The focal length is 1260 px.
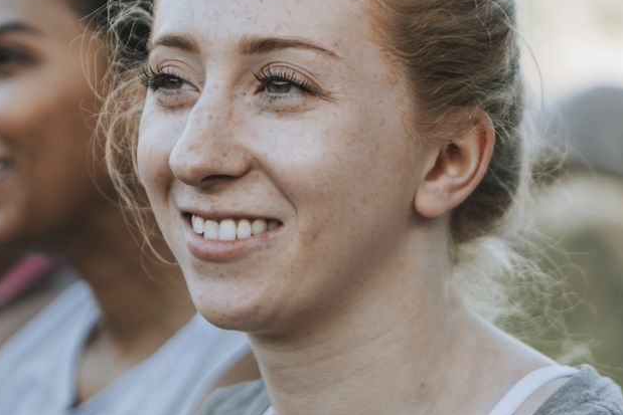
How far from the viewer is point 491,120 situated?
6.38 feet

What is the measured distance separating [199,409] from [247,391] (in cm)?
10

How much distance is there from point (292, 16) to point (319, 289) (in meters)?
0.39

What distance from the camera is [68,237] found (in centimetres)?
271

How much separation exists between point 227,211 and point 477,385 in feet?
1.45

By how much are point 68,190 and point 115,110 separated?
1.09 feet

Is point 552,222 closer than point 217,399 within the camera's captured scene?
No

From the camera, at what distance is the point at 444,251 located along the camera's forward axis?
1.95 metres

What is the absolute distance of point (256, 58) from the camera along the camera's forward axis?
1.81 meters

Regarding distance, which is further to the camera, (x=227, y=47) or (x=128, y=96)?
(x=128, y=96)

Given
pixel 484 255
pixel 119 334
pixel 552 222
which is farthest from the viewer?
pixel 552 222

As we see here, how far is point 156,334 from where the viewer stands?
101 inches

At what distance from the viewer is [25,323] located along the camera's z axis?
9.45 feet

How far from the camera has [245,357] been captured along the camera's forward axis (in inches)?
92.7

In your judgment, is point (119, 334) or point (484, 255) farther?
point (119, 334)

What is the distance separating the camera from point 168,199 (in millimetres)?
1932

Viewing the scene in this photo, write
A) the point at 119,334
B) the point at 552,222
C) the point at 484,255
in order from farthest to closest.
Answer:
1. the point at 552,222
2. the point at 119,334
3. the point at 484,255

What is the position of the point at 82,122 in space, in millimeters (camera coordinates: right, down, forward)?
(-484, -181, 2674)

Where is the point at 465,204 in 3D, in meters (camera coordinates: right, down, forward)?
(0.25, 0.00, 2.03)

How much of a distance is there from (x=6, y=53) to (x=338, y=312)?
123cm

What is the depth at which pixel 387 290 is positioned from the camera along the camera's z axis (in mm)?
1860

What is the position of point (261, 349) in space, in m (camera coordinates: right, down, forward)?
(-0.08, 0.22, 1.91)

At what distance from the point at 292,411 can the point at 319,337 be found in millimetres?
148
